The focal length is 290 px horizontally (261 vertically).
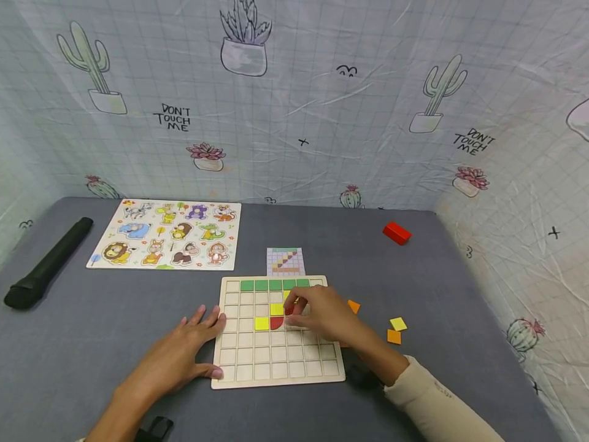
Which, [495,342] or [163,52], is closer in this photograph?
[163,52]

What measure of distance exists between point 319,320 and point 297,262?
21.6 cm

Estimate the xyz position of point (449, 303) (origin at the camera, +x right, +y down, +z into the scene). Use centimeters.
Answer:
(33.3, 19.5, 62.1)

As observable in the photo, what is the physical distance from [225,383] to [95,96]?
613 millimetres

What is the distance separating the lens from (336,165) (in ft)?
2.27

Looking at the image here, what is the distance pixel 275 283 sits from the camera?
1.988 ft

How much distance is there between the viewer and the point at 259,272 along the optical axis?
2.048 feet

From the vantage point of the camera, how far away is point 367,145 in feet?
2.13

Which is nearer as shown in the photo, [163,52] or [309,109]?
[163,52]

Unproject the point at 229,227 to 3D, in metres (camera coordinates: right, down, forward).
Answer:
(-0.159, 0.019, 0.704)

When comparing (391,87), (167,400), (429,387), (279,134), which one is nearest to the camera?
(429,387)

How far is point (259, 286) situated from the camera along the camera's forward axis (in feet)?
1.96

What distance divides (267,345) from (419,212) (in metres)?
0.59

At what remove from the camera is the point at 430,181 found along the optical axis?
74.7cm

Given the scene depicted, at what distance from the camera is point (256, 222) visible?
74.0 cm

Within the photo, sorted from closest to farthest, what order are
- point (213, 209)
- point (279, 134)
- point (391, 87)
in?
point (391, 87)
point (279, 134)
point (213, 209)

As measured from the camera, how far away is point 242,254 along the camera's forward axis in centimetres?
65.3

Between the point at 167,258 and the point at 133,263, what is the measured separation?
0.07 meters

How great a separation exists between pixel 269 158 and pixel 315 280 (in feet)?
1.05

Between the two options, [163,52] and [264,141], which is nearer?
[163,52]

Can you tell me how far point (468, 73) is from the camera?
20.99 inches

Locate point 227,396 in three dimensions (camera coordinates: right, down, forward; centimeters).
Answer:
(-10.6, 30.6, 45.0)

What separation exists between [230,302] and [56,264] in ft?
1.20
